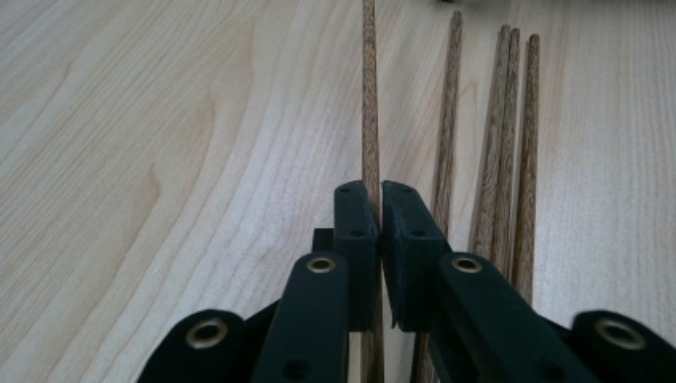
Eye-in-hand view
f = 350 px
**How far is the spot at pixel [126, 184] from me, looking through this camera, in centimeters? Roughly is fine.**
roughly 16 centimeters

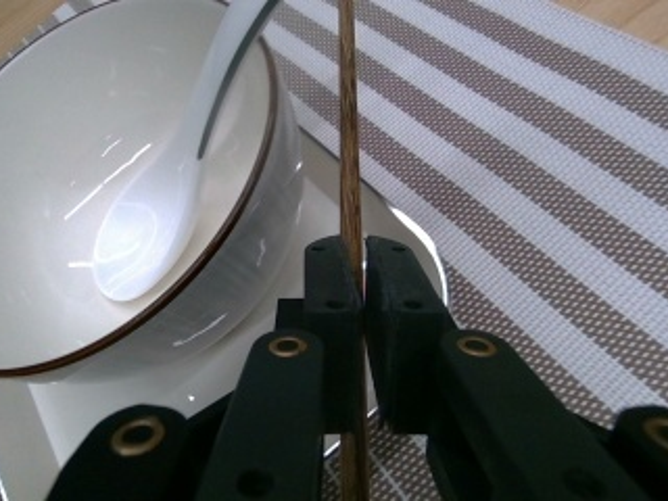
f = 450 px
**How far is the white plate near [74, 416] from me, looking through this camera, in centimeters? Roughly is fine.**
roughly 16 centimeters

